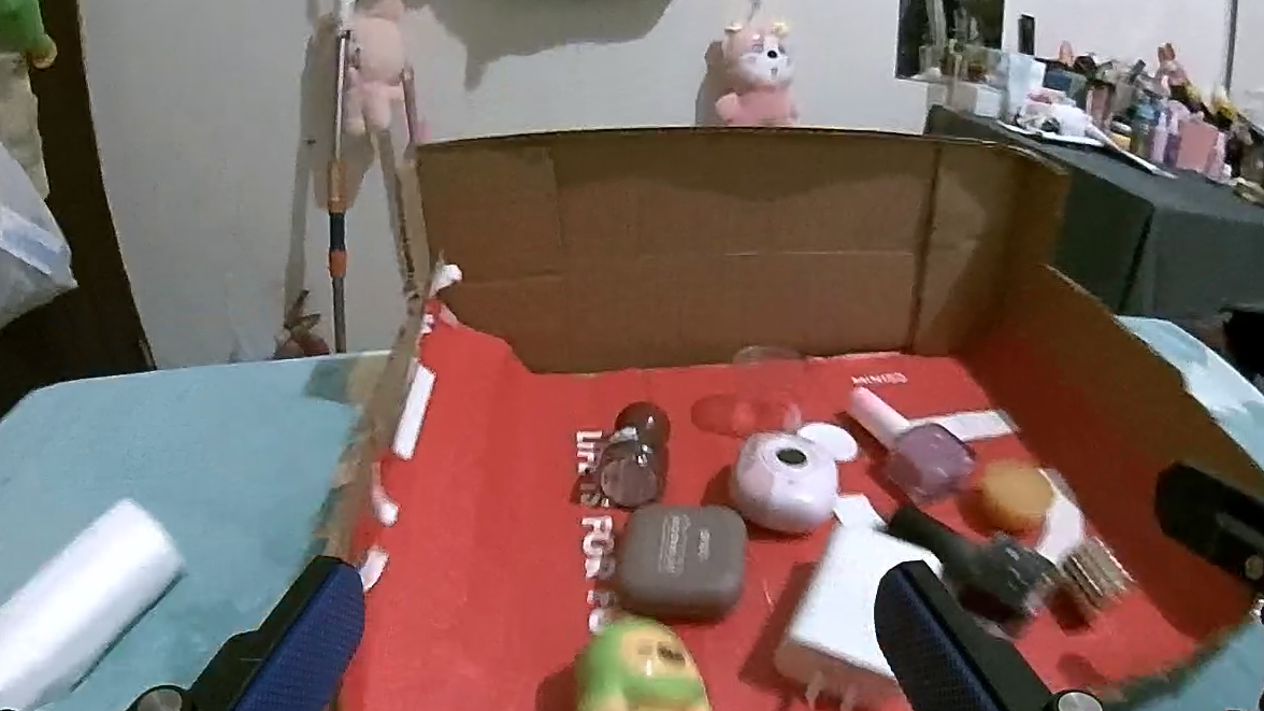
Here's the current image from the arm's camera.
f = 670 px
### The lilac round case seen at column 784, row 479 — how wide is it in reality, in metres? Return JSON.
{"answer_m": 0.045}

### I want to know how far the black nail polish bottle seen at column 988, row 560 is from the orange disc seen at column 1014, row 497. (in metres) Return JSON.
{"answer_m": 0.052}

### Which one is deeper in the image, the white charger block seen at column 842, row 610 or the lilac round case seen at column 784, row 479? Return JSON.
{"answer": "lilac round case"}

### Estimate the grey-brown case seen at column 681, row 560's real width, not how big it looks in the image. (in metres) Return JSON.
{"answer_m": 0.048}

### Work out how far the black nail polish bottle seen at column 988, row 560 is from the camera's viewpoint. (in metres) Return JSON.
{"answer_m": 0.221}

